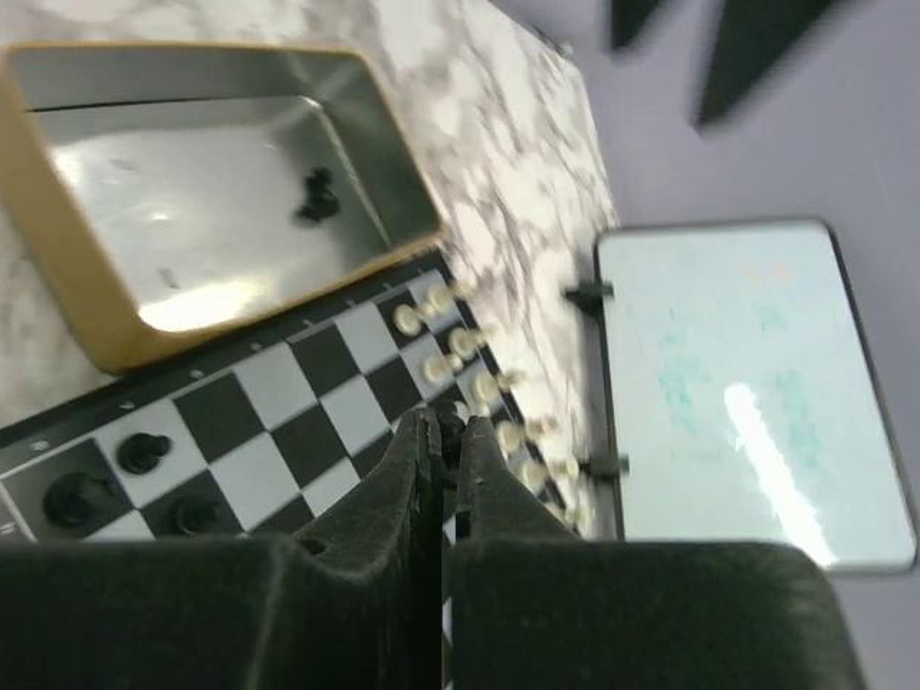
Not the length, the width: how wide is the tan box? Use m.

The tan box is roughly 0.126 m across.

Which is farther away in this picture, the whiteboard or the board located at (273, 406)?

Between the board located at (273, 406) and the whiteboard, the one that lies farther from the camera is the whiteboard.

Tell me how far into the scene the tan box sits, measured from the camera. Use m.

The distance from the camera to the tan box comes out to 0.299 m.

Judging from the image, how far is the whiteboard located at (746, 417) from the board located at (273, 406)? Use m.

The Euclidean distance from the whiteboard located at (746, 417) to the board located at (273, 406) measures 0.360 m.

